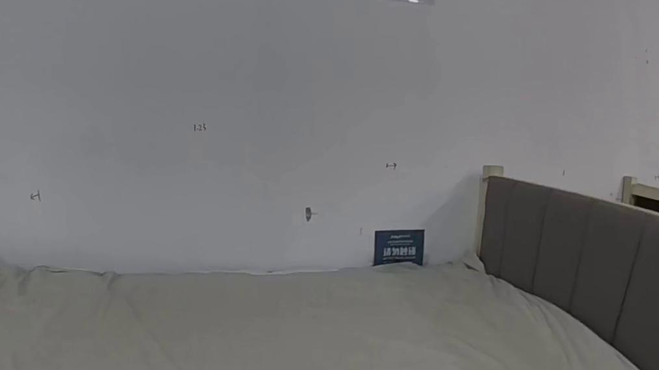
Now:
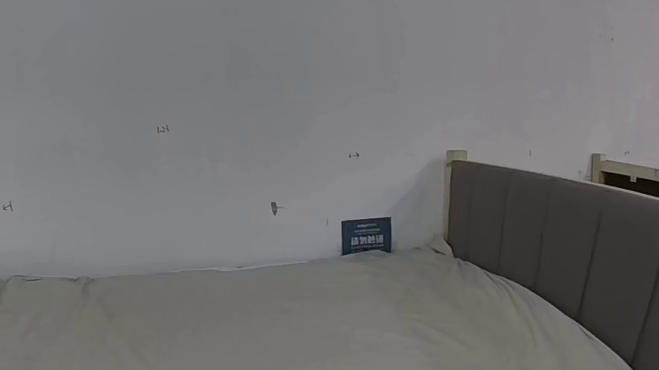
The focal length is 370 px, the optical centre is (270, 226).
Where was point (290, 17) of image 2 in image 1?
[333, 22]
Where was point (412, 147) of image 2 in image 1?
[449, 160]
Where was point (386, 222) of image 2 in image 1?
[420, 234]
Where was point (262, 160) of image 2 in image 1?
[299, 165]
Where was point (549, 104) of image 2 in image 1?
[584, 124]
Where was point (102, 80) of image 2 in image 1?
[140, 74]
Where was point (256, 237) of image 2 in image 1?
[288, 242]
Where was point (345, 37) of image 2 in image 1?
[388, 45]
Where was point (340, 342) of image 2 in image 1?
[376, 354]
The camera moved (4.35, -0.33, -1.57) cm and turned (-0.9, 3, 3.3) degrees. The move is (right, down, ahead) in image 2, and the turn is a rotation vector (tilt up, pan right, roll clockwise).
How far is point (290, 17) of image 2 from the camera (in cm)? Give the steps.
Match in image 1: (333, 22)
Lens distortion: too large to triangulate
Depth by eye ≈ 106.7 cm
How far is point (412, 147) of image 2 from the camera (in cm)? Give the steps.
Match in image 1: (449, 160)
Lens distortion: too large to triangulate
Depth by eye ≈ 118.5 cm
